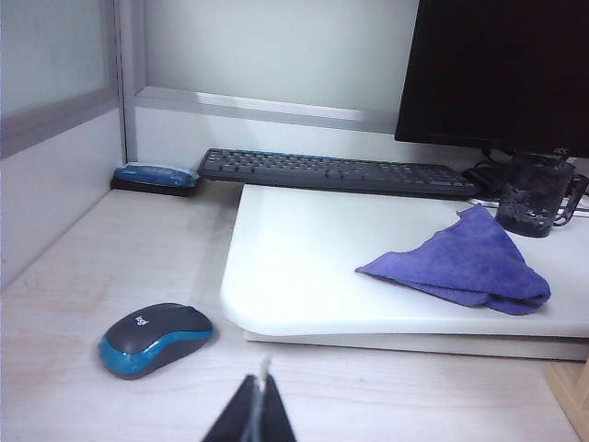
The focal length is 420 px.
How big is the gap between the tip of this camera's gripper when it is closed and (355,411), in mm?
270

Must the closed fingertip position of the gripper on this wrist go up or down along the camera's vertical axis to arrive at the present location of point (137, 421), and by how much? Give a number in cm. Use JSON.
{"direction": "down", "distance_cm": 10.6}

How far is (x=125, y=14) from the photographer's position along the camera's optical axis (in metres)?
0.650

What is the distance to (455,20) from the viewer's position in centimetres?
60.3

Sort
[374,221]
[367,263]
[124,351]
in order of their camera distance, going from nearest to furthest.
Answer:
[124,351] → [367,263] → [374,221]

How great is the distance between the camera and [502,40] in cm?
61.4

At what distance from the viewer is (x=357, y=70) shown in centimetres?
73.4

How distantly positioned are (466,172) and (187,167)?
1.626ft

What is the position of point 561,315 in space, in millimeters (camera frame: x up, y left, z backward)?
(-89, -248, -401)

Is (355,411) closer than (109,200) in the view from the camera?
Yes

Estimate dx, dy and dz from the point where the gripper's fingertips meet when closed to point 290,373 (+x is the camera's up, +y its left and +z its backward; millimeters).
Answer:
(-93, 1, -268)

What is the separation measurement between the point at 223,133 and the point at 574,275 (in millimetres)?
562

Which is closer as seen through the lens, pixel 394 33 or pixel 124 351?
pixel 124 351

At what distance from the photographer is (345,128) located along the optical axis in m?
0.745

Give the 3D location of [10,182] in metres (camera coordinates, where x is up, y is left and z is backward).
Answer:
(0.040, 0.296, -0.426)

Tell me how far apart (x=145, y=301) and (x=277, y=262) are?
141mm

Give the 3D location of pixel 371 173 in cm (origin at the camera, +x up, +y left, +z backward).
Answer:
(7.9, -11.3, -68.2)

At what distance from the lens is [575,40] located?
61.4 centimetres

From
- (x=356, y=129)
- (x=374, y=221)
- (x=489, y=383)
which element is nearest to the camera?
(x=489, y=383)

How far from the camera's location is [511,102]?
2.138 feet

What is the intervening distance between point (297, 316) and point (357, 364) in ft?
0.265

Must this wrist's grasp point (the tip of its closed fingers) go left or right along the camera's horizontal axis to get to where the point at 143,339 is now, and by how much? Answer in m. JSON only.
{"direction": "left", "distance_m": 0.118}

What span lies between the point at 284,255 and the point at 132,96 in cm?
44.4

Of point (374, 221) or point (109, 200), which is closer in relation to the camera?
point (374, 221)

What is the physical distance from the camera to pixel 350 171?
2.214 ft

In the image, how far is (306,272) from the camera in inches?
16.38

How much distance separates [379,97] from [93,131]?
47.3 cm
